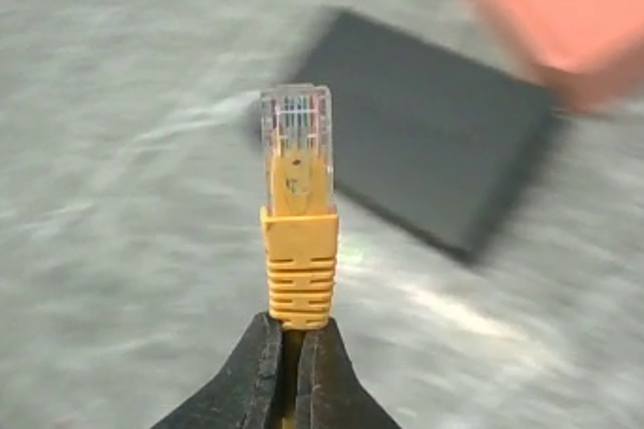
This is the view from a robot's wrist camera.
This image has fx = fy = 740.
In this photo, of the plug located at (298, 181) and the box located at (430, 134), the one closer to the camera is the plug.
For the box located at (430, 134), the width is 10 centimetres.
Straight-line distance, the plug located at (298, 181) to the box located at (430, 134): 30 centimetres.
